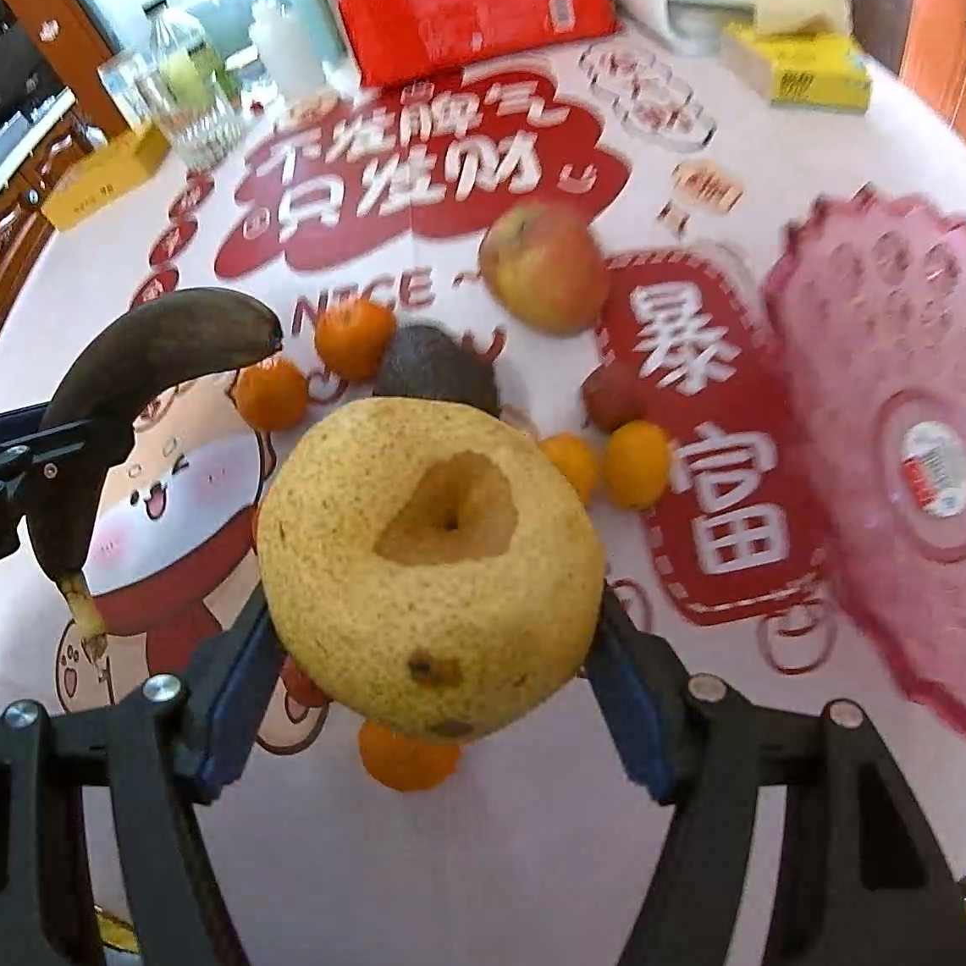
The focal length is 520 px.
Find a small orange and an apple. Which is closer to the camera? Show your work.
Small orange: pixel (353, 333), depth ≈ 25.6 cm
Apple: pixel (541, 264), depth ≈ 22.6 cm
Depths: 22.6 < 25.6
Closer to the camera: apple
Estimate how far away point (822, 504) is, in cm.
19.2
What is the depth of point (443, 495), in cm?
9.4
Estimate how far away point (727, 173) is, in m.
0.289
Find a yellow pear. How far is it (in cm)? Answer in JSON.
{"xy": [433, 562], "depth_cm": 8.6}
